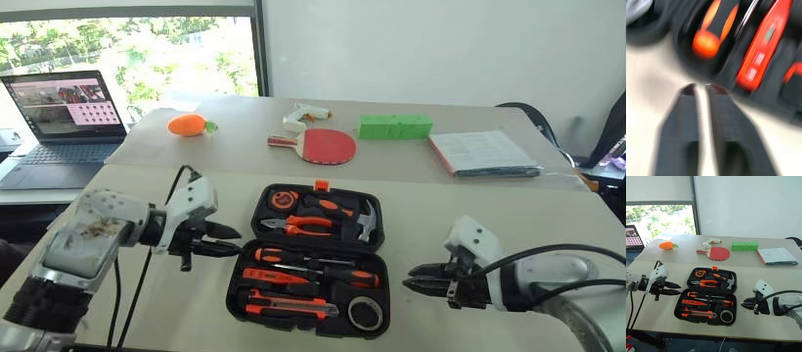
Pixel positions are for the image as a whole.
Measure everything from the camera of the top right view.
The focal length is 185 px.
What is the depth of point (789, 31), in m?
0.14
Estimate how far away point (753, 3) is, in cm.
15.2
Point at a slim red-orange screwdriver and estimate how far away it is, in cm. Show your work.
Position in the image: (766, 46)
Endpoints: (758, 28), (780, 38)
Span in the image = √((780 − 758)² + (38 − 28)²) = 24 px
True span ≈ 1.8 cm
Depth = focal length × true span / span in the image = 185 × 1.8 / 24 = 13.9 cm
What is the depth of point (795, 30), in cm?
14.4
